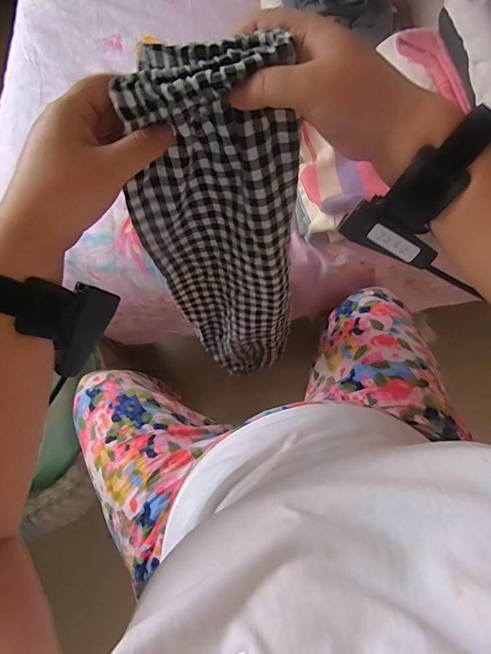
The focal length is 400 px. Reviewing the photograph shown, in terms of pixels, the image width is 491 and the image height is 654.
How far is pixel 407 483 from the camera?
226mm

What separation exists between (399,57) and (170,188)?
0.512 meters

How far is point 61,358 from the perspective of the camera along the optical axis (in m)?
0.286

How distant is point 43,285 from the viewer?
0.802 ft

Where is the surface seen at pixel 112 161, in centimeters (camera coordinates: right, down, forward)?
(-8.4, -10.4, 25.1)

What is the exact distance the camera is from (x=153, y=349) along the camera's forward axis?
1.139 metres

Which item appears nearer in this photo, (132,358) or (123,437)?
(123,437)

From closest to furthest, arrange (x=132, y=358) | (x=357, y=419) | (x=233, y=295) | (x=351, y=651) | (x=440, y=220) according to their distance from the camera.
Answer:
(x=351, y=651) → (x=440, y=220) → (x=357, y=419) → (x=233, y=295) → (x=132, y=358)

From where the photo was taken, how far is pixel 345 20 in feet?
2.270

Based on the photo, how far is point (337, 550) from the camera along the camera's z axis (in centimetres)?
20.3

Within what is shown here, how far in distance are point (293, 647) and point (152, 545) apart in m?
0.306

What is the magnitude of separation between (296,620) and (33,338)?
0.685 ft

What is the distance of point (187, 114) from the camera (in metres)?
0.267

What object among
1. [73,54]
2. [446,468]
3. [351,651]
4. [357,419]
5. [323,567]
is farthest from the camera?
[73,54]

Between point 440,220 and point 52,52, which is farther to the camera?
point 52,52

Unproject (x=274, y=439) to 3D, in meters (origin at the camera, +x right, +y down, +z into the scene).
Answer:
(0.027, 0.107, 0.377)

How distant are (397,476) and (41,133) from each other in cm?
29.0

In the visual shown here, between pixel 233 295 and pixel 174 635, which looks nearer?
pixel 174 635

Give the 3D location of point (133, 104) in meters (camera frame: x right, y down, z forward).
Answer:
(-0.071, -0.140, 0.251)

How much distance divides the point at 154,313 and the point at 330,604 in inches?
25.62

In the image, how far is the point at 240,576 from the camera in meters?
0.192

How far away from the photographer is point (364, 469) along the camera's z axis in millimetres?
250

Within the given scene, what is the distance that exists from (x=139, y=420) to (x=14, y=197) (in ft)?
1.223
